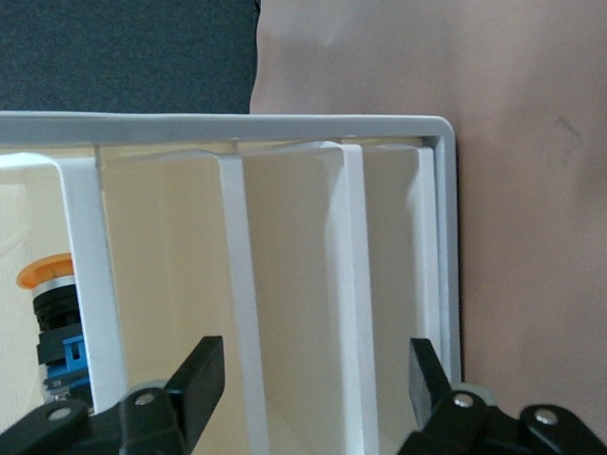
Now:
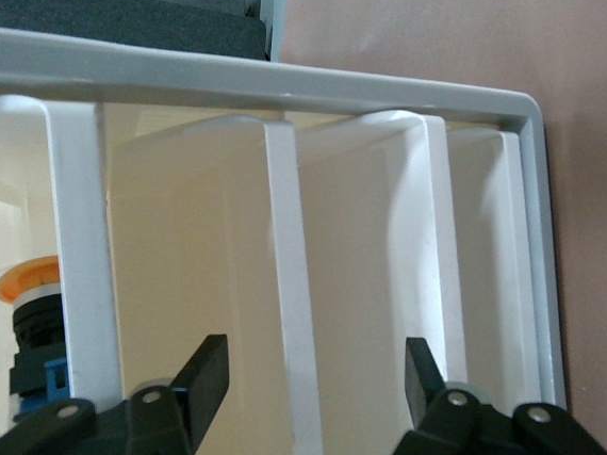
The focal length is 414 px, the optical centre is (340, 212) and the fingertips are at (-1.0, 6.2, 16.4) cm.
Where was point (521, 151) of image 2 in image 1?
[434, 164]
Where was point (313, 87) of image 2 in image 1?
[255, 131]
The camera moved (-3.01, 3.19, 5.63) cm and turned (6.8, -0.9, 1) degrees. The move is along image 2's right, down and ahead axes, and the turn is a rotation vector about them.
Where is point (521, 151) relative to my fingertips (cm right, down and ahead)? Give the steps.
Match in image 1: (434, 164)
Lens distortion: small
Corrected for the turn = (434, 164) rotated by (-6.8, 0.9, -1) degrees = (440, 212)
Disparity in x = 440 - 521 = -81 px
Pixels from centre = 440 - 340 = 100 px
Depth = (focal length * move right - pixels from centre * move ahead) / disparity = (414 * (-3.01) - 100 * 5.63) / (-81) = (-1246.14 - 563) / (-81) = -1809.14 / (-81) = 22.3 cm
Right of the camera = (x - centre x) * depth / focal length = (521 - 340) * 22.3 / 414 = 9.7 cm
Down from the camera = (y - centre y) * depth / focal length = (151 - 212) * 22.3 / 414 = -3.3 cm
From the fingertips = (right, down, depth) - fingertips = (9.7, -3.3, 22.3) - (-1.0, 6.2, 16.4) = (10.7, -9.5, 5.9) cm
Between the fingers? no
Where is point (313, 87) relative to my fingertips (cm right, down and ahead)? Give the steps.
Match in image 1: (255, 131)
Lens distortion: small
Corrected for the turn = (255, 131) rotated by (-6.8, 0.9, -1) degrees = (262, 183)
Disparity in y = 183 - 87 = 96 px
Pixels from centre = 183 - 212 = -29 px
Depth = (focal length * move down - pixels from centre * move ahead) / disparity = (414 * 3.19 - (-29) * 5.63) / 96 = (1320.66 - (-163.27)) / 96 = 1483.93 / 96 = 15.5 cm
Right of the camera = (x - centre x) * depth / focal length = (313 - 340) * 15.5 / 414 = -1.0 cm
Down from the camera = (y - centre y) * depth / focal length = (87 - 212) * 15.5 / 414 = -4.7 cm
From the fingertips = (right, down, depth) - fingertips = (-1.0, -4.7, 15.5) - (-1.0, 6.2, 16.4) = (0.0, -10.9, -0.9) cm
Between the fingers? no
